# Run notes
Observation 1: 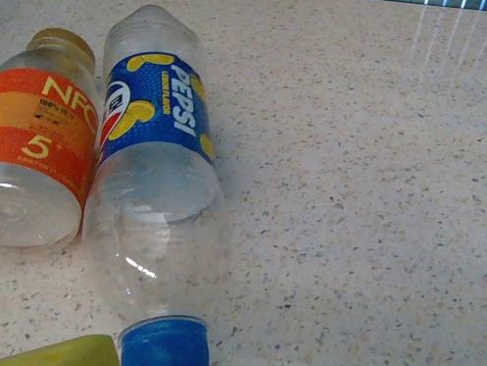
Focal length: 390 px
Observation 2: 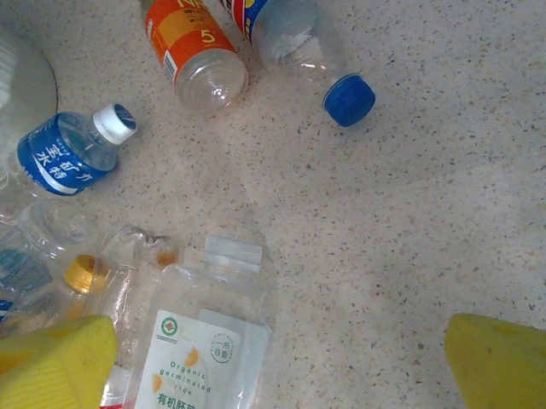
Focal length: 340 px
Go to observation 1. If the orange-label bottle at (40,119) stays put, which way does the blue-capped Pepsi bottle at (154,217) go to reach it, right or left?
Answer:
Left
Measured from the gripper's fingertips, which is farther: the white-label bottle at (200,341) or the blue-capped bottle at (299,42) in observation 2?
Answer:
The blue-capped bottle
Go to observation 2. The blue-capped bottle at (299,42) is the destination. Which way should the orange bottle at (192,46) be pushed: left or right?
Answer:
Right
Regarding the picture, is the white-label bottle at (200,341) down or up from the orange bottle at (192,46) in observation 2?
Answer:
Down
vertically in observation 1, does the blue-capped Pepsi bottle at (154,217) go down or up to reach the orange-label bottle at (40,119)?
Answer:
Up
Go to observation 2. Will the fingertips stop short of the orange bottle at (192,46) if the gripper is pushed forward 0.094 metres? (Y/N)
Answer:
Y
